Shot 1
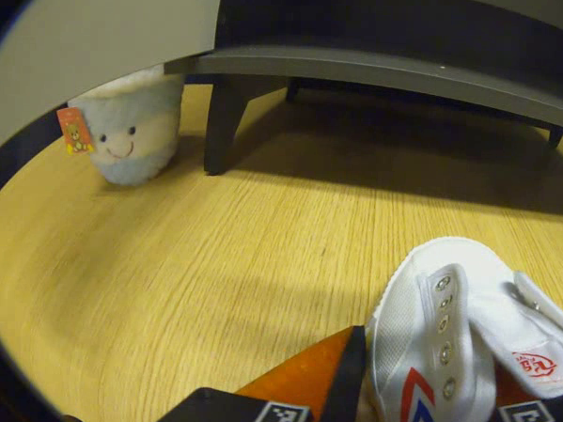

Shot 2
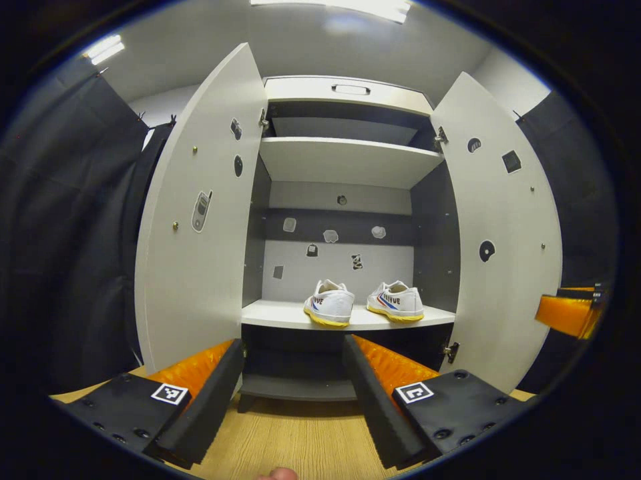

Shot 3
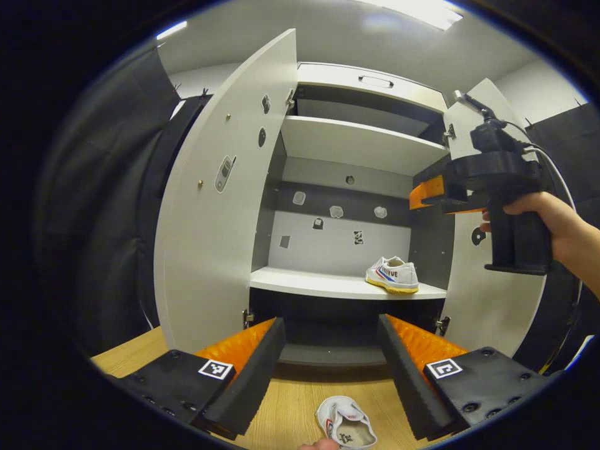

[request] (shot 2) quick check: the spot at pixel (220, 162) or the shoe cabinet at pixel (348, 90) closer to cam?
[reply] The spot at pixel (220, 162).
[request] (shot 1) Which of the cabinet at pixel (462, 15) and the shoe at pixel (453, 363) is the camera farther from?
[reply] The cabinet is farther.
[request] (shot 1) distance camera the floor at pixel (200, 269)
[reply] Around 0.204 m.
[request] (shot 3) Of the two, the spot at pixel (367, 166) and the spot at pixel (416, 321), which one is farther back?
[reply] the spot at pixel (367, 166)
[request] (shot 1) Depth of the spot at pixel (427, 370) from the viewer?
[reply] 0.103 m or so.
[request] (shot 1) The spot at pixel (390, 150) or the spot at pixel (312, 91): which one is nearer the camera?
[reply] That would be the spot at pixel (390, 150).
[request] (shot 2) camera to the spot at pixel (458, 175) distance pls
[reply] The camera is 0.403 m from the spot at pixel (458, 175).
